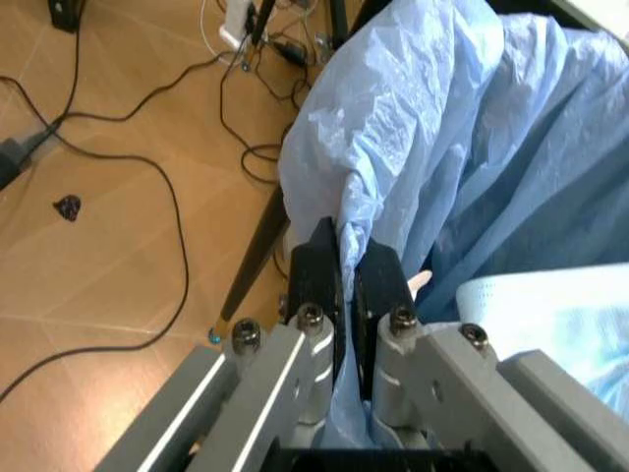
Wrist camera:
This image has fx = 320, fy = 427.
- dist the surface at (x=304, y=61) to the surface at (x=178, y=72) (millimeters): 507
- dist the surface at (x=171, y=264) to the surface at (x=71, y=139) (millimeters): 363
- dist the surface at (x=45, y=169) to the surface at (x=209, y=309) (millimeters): 472
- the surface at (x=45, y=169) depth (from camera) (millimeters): 768
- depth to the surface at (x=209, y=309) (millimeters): 809
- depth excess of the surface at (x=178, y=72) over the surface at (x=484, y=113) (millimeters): 881
